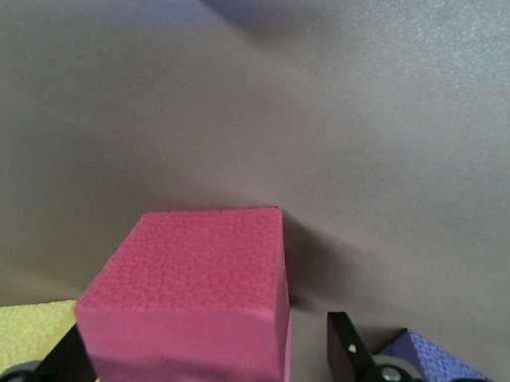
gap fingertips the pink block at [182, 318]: 6.5cm.
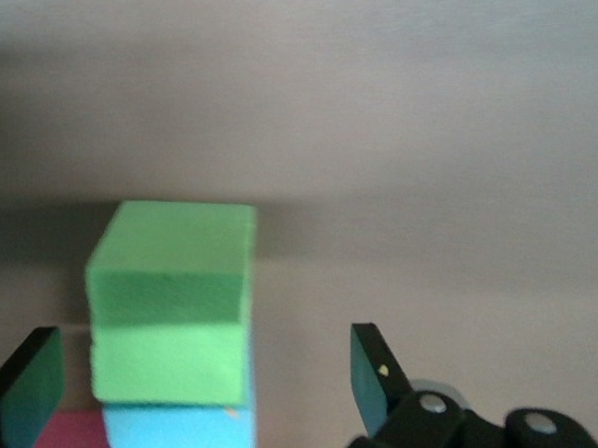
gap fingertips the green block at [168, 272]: 2.4cm.
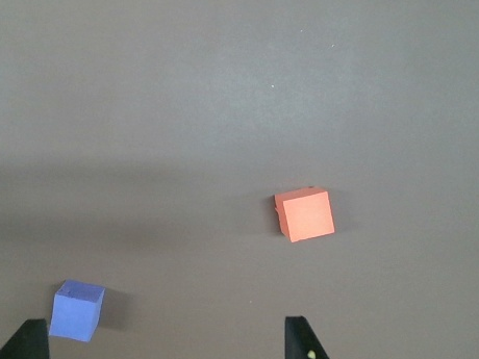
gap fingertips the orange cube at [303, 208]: 40.9cm.
